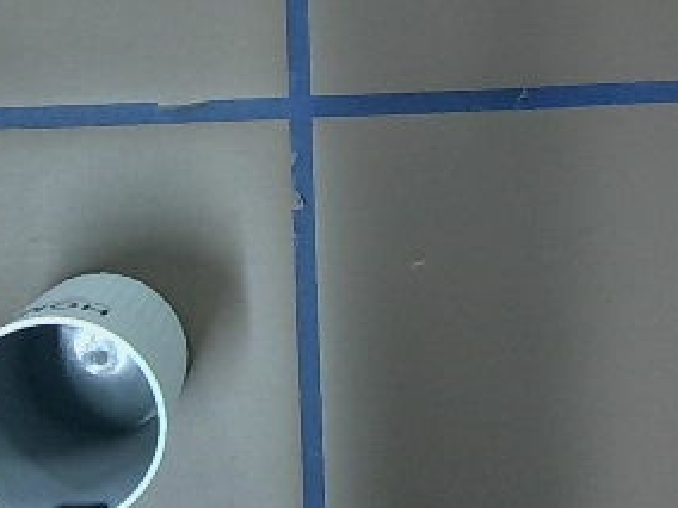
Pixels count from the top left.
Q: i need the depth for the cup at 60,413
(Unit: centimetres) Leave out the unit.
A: 51.5
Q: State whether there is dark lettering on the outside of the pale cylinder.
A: Yes, there is dark lettering on its outside.
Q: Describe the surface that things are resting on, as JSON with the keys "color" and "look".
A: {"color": "greyish brown", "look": "flat and plain"}
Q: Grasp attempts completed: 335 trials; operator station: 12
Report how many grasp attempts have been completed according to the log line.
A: The log line says 335 trials have been completed.
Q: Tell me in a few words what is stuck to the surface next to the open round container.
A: crossed strips of blue tape
